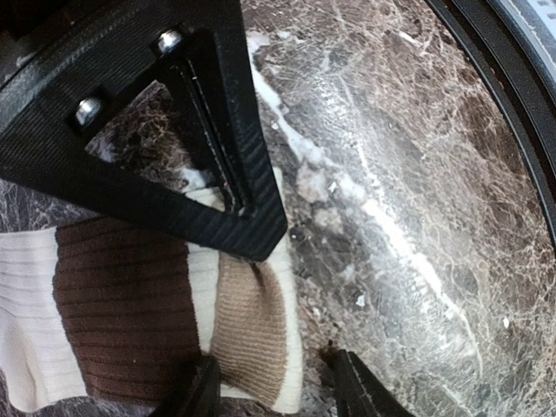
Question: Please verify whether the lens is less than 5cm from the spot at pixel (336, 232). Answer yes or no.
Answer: No

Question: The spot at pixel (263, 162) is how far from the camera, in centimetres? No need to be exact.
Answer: 8cm

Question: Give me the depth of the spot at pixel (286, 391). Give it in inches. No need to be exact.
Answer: 4in

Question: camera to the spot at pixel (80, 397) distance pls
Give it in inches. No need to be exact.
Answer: 4in

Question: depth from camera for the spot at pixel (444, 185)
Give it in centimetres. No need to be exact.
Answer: 10cm

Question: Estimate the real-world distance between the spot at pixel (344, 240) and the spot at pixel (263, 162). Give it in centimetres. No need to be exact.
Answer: 4cm

